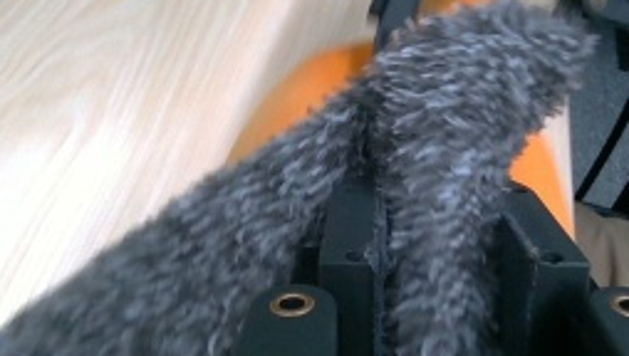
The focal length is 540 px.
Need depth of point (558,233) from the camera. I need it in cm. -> About 8.1 centimeters from the camera.
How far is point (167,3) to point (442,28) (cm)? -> About 20.7 centimeters apart.
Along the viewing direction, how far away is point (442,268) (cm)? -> It's roughly 8.4 centimeters from the lens.
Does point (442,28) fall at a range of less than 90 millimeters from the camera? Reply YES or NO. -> NO
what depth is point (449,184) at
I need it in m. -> I'd estimate 0.091 meters.
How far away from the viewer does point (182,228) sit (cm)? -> Close to 10.7 centimeters.
